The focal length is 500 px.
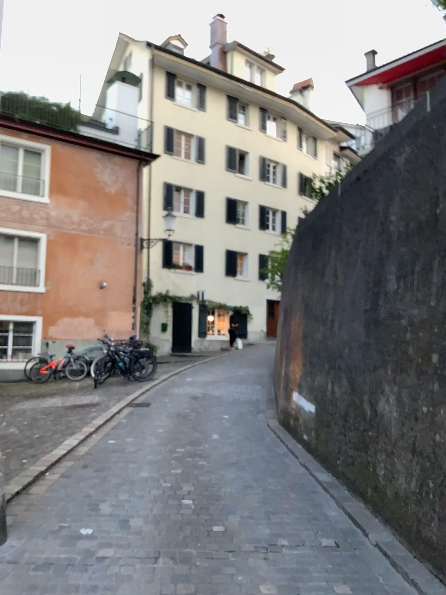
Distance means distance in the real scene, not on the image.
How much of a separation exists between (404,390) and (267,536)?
133 centimetres

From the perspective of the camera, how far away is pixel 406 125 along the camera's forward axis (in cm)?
377

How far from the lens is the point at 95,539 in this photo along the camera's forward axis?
10.1 feet

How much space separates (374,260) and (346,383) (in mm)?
1128

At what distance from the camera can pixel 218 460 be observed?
4.84 meters

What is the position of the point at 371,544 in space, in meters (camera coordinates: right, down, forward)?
(0.95, 1.61, 3.18)

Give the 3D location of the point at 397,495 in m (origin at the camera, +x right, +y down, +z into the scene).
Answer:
(1.14, 1.33, 3.25)

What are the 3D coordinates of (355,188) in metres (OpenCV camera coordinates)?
(1.28, -0.98, 4.78)

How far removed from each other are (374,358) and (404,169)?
57.4 inches

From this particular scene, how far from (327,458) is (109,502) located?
2.03 metres

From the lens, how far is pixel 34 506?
3.58 meters

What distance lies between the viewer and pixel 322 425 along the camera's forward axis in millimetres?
4879

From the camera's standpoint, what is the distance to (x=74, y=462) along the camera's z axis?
470 cm

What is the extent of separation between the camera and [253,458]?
4.95 metres

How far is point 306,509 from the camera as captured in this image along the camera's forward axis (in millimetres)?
3729

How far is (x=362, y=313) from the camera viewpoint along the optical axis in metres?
4.25
